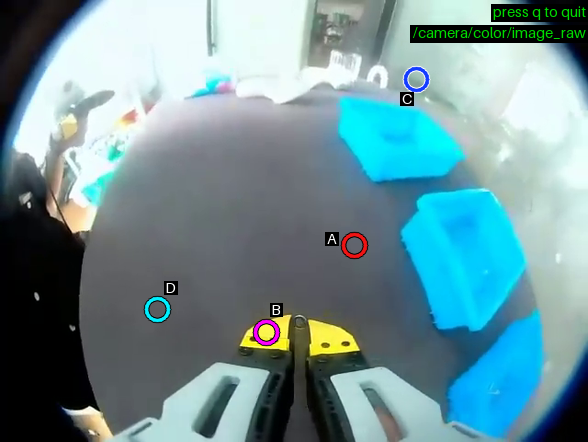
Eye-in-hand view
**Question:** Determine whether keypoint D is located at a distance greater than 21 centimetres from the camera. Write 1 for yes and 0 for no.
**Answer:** 0

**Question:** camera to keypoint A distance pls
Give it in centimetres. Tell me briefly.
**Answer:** In camera coordinates, keypoint A has a depth of 16.7 centimetres.

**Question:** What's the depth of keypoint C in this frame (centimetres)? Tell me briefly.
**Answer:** Keypoint C sits 37.2 centimetres from the camera.

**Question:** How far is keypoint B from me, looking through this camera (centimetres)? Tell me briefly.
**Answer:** The distance between the lens and keypoint B is 8.5 centimetres.

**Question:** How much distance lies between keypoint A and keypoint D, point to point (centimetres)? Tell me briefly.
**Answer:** Measured in 3D, the distance from keypoint A to keypoint D is 18.2 centimetres.

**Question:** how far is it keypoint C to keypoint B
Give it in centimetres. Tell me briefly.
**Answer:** The estimated distance from keypoint B to keypoint C is 65.5 centimetres.

